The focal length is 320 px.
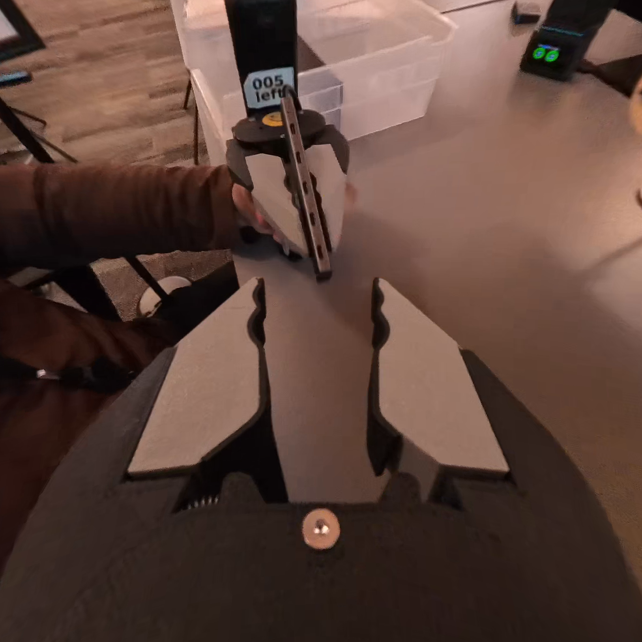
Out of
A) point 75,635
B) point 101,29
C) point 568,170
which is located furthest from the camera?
point 101,29

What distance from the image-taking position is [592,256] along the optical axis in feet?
1.052

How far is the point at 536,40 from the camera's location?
0.444 metres

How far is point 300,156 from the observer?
0.634ft

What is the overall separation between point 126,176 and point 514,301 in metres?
0.415

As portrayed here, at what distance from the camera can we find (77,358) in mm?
314

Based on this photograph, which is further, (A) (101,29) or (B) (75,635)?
(A) (101,29)

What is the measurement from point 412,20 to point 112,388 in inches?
22.32

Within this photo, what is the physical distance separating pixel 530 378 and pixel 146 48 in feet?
10.473

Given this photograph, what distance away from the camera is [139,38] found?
7.647ft

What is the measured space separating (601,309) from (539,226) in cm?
10.5

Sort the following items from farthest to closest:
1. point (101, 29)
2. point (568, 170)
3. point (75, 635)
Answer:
1. point (101, 29)
2. point (568, 170)
3. point (75, 635)

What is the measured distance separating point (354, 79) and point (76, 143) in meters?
2.132

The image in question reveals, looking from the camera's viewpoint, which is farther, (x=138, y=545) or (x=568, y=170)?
(x=568, y=170)

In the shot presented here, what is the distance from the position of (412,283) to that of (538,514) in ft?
0.908

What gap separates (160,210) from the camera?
333 millimetres

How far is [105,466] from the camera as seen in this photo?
0.206ft

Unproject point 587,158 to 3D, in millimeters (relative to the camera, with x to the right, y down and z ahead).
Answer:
(328, -202, 385)

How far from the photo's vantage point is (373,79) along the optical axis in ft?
1.184

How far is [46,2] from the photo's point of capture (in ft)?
9.108

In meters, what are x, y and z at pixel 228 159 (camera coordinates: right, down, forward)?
(-0.068, -0.118, 0.226)

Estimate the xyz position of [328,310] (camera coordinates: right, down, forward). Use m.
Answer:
(0.007, -0.012, 0.311)
